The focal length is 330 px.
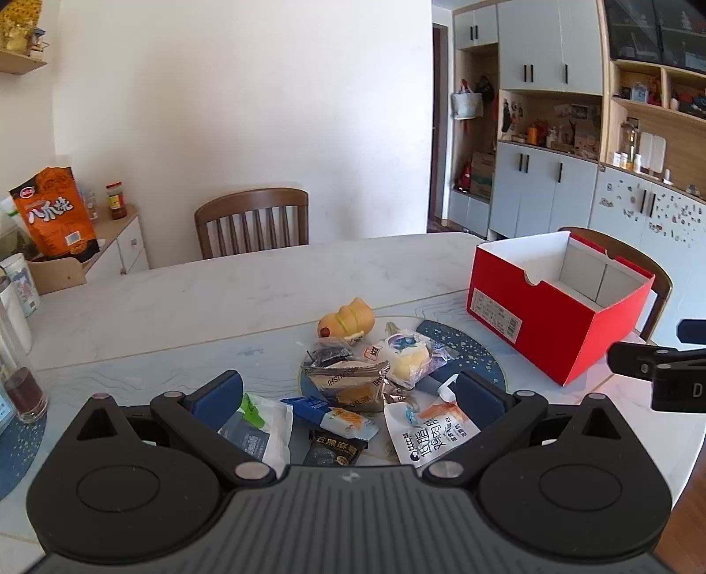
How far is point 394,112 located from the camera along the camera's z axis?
49.13 inches

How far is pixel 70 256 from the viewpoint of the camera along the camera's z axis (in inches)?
22.95

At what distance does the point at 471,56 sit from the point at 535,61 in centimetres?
101.7

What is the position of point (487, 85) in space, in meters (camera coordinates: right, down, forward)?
(1.330, -2.012, 2.528)

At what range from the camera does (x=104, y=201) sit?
0.992 m

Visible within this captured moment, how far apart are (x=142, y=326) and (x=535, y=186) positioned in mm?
2528

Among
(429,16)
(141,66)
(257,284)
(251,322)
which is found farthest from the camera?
(429,16)

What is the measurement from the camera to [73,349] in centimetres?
38.3

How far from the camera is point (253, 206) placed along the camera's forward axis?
3.850ft

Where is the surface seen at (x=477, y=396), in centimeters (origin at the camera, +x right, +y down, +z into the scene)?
(4.7, 3.8, 11.1)

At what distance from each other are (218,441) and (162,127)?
1.290m

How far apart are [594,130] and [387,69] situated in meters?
1.706

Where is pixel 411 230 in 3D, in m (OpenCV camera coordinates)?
(0.293, -0.303, 1.546)

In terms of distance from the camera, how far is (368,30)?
1040mm

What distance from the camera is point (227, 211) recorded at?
1123mm

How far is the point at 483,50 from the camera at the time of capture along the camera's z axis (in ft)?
7.291

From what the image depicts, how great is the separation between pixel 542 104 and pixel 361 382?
290.5cm

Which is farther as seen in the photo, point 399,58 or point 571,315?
point 399,58

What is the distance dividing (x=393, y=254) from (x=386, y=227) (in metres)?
0.842

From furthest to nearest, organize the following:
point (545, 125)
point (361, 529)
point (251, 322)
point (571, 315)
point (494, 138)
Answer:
point (494, 138) → point (545, 125) → point (251, 322) → point (571, 315) → point (361, 529)

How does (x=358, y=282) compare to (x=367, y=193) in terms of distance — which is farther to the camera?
(x=367, y=193)

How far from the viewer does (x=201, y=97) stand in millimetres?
971

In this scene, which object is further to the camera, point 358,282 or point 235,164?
point 235,164
